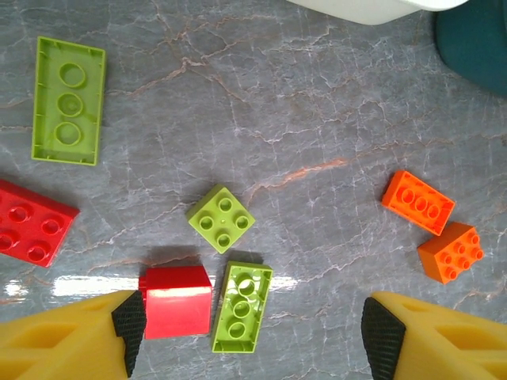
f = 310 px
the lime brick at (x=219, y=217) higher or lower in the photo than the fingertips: higher
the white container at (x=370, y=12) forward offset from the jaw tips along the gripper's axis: 15.6 centimeters
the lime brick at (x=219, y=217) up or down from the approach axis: down
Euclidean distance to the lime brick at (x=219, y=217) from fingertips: 10.5 centimeters
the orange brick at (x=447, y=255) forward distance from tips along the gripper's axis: 14.1 centimeters
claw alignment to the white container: right by 7.2 centimeters, up by 8.9 centimeters
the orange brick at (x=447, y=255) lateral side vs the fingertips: right
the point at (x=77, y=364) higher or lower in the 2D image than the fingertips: lower
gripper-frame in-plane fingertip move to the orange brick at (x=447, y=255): right by 16.2 centimeters, down by 8.8 centimeters
